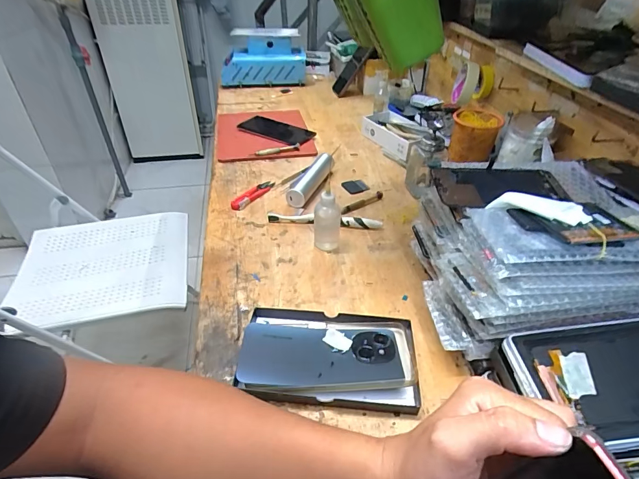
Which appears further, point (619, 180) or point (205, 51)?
point (205, 51)

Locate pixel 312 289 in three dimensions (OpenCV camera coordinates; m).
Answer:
(-0.009, 0.063, 0.480)

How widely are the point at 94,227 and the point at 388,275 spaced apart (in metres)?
0.822

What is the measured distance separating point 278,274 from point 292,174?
0.263 m

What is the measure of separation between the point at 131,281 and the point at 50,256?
0.225m

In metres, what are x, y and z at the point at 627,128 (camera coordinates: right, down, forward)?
(0.404, -0.146, 0.498)

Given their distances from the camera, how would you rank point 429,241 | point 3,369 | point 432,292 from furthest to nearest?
point 429,241 > point 432,292 > point 3,369

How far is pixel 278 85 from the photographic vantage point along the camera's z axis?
1.045 m

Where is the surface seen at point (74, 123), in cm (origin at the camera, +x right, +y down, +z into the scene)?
(-102.4, -48.7, 159.2)

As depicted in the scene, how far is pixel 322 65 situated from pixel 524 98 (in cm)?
61.5

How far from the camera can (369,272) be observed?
0.511m

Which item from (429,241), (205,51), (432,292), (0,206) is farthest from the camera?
(205,51)

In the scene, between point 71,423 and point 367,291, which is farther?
point 367,291

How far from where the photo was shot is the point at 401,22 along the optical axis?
0.380 meters

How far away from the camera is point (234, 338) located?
42.2 cm

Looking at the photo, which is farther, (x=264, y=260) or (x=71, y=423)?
(x=264, y=260)

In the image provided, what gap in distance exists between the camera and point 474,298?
1.148 feet

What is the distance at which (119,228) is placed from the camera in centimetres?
98.4

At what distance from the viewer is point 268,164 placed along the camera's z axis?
28.39 inches

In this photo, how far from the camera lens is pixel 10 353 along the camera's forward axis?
0.272 metres

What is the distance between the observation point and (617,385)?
323mm

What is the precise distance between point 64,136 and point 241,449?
1776 millimetres

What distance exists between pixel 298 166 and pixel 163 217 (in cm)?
48.1
